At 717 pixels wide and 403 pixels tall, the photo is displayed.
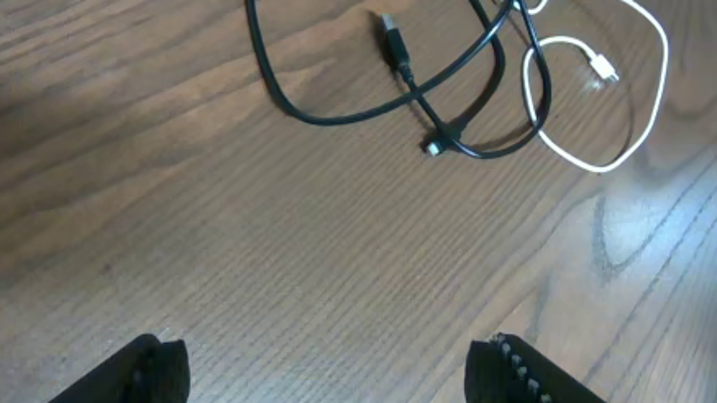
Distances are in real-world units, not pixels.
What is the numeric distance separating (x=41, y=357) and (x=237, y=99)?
0.142m

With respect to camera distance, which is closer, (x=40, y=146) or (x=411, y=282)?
(x=40, y=146)

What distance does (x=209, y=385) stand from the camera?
225mm

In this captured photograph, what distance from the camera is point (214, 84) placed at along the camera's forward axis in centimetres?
25.8

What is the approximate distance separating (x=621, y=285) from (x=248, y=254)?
0.253 m

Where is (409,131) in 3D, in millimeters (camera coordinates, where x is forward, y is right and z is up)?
(309, 29, 40)

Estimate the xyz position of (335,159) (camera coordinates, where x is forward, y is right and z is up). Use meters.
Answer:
(0.281, -0.013, 0.022)

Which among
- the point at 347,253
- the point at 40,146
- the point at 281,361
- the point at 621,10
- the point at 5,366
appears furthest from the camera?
the point at 621,10

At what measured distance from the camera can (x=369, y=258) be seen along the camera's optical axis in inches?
10.89

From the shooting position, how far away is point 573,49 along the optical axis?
40.1 cm

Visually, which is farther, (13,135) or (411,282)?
(411,282)

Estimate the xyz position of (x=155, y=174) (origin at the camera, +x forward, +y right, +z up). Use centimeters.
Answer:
(23.4, -9.2, 1.2)

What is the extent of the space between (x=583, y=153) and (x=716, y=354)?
0.172 m

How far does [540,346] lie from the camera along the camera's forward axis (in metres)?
0.317

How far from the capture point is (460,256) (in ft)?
0.999

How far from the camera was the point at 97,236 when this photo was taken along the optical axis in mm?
217

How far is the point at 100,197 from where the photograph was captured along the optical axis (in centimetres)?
22.1

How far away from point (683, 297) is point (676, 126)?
0.140 meters

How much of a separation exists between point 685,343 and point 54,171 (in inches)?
15.77

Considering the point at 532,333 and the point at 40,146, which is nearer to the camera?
the point at 40,146

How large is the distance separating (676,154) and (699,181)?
30 mm

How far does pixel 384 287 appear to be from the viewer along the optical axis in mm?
277

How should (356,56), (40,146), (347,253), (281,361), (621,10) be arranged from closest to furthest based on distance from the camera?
1. (40,146)
2. (281,361)
3. (347,253)
4. (356,56)
5. (621,10)
